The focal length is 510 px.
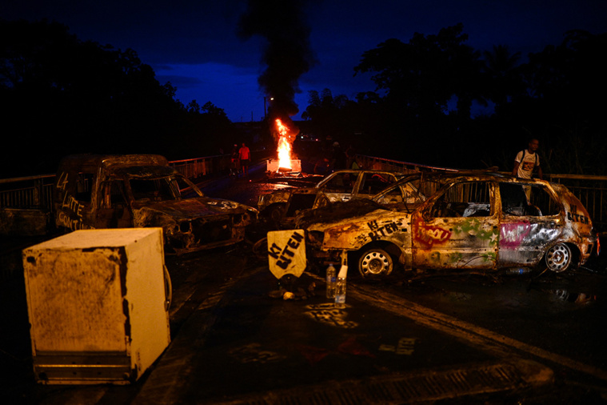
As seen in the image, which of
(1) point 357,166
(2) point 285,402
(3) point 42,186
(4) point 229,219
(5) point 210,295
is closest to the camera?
(2) point 285,402

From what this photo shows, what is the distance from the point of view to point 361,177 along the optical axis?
9.63 metres

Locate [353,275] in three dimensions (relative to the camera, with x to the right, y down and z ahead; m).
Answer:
(0.71, 1.03, 7.14)

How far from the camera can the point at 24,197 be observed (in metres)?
10.2

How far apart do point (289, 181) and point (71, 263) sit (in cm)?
1247

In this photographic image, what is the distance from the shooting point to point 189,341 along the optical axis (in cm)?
473

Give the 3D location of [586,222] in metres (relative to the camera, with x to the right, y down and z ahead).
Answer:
(4.10, 0.30, 7.32)

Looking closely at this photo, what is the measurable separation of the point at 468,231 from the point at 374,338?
2.74 m

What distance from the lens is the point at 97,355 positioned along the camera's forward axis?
3.95 metres

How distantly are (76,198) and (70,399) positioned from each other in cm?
593

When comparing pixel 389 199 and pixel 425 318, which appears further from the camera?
pixel 389 199

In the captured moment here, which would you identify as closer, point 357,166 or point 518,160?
point 518,160

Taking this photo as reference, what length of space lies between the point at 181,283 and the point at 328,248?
210cm

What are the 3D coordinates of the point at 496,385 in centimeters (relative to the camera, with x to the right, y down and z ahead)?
(151, 143, 395)

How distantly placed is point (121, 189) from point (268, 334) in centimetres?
476

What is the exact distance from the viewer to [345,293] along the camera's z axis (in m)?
5.90

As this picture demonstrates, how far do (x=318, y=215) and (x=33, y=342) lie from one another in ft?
14.4

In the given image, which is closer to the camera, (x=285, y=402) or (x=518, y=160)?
(x=285, y=402)

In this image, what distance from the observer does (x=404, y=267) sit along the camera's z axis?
22.8 ft

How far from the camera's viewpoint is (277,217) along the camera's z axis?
11.3 meters

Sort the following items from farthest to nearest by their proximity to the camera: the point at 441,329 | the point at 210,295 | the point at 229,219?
the point at 229,219, the point at 210,295, the point at 441,329

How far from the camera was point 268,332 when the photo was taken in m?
4.94

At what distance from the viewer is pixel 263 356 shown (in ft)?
14.4
